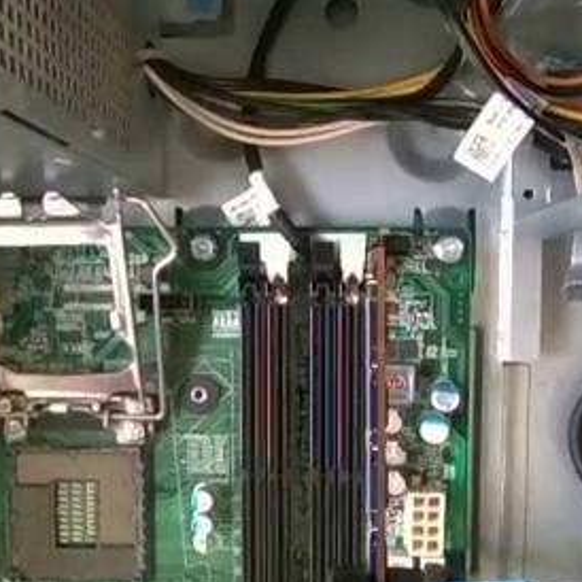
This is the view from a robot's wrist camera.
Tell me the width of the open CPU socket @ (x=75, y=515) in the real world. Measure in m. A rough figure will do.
0.04m
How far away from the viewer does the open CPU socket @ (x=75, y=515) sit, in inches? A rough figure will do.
10in
